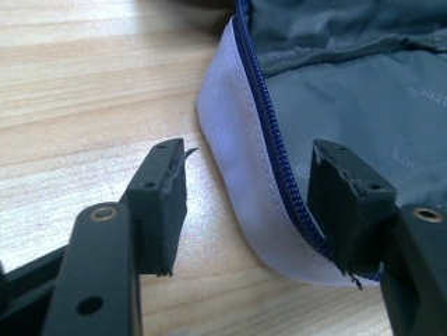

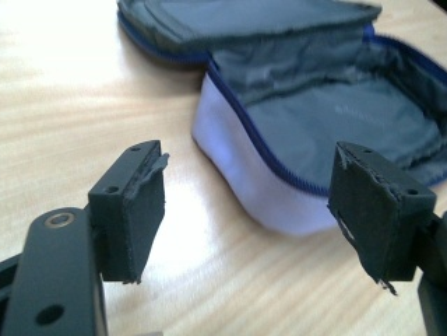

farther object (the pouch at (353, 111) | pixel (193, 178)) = pouch at (353, 111)
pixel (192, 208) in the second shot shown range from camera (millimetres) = 162
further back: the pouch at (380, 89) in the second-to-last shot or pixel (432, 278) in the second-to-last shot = pouch at (380, 89) in the second-to-last shot
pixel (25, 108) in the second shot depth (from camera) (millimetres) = 167
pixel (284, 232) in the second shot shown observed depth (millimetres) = 169
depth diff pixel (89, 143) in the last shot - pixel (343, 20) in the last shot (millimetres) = -74
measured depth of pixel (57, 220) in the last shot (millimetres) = 71
